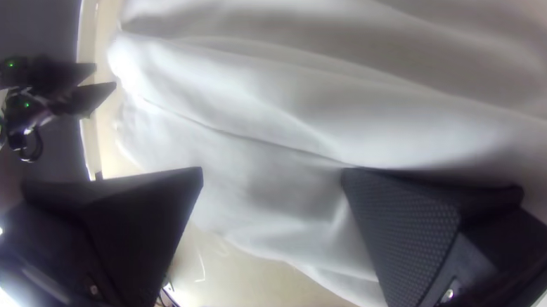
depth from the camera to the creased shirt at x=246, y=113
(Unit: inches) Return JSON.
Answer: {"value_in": 5.1}
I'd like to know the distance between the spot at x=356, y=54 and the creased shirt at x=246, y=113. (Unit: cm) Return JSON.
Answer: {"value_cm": 6.5}
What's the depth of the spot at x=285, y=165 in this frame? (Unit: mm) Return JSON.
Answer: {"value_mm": 127}
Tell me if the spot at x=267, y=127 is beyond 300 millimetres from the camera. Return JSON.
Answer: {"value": false}
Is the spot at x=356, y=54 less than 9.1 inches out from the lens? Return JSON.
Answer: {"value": true}
